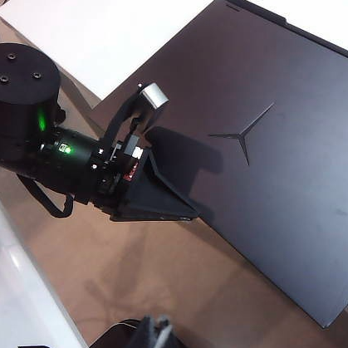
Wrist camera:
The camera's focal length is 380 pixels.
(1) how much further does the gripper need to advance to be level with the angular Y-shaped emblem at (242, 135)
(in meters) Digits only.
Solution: 0.305
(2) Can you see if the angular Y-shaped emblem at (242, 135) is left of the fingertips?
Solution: No.
